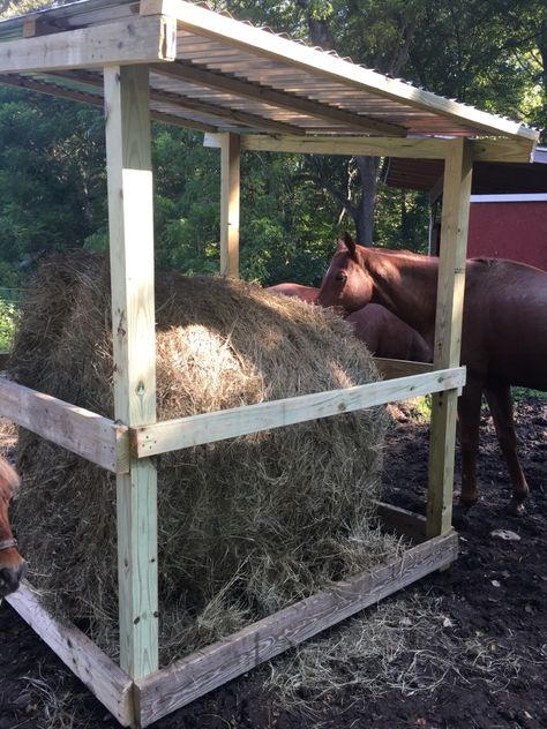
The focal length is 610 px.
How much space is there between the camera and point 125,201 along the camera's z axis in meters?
2.06

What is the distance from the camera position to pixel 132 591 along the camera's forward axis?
7.42 ft

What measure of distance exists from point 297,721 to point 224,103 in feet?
10.6

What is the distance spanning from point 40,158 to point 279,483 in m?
20.6

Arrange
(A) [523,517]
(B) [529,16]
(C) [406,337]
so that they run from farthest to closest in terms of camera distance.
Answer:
(B) [529,16] > (C) [406,337] > (A) [523,517]

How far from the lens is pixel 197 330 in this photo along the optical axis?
288cm

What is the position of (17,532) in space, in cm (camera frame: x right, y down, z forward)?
(-138, 90, 327)

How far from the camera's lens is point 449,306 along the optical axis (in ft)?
11.8

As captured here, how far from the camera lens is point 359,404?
10.0 feet

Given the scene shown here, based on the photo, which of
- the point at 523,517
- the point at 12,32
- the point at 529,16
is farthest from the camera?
the point at 529,16

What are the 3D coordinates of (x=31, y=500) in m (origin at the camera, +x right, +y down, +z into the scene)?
(-1.23, 0.69, 3.09)

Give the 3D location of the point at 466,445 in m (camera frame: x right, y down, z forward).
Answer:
(1.49, 0.63, 4.68)

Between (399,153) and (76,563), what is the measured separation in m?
2.87

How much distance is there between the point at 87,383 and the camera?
2742 mm

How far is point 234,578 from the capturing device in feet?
9.50

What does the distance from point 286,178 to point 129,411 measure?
14.6m

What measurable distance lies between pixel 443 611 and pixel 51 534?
2145mm

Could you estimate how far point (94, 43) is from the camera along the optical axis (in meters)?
2.03

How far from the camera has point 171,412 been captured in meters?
2.58

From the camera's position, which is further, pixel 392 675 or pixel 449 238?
pixel 449 238

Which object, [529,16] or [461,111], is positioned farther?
[529,16]

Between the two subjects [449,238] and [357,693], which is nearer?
[357,693]

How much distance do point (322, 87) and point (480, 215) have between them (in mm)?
8000
